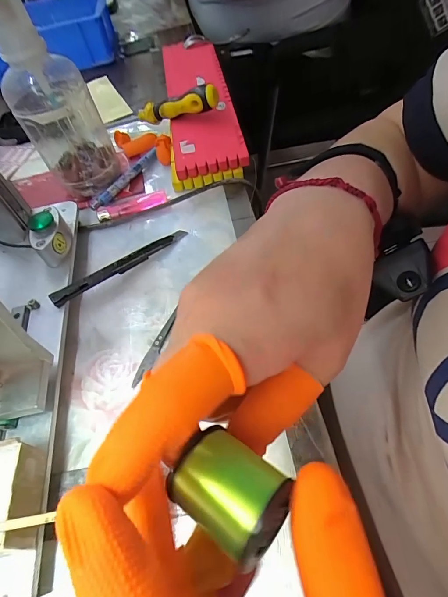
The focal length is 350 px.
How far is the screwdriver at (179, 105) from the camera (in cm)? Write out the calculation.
Edge pixels: (139, 118), (218, 92)
Actual span parallel to the image plane ≈ 10.3 cm
Apparent span = √((218 - 139)² + (118 - 92)²) = 83 px
Depth = focal length · actual span / apparent span = 350 · 10.3 / 83 = 43.4 cm
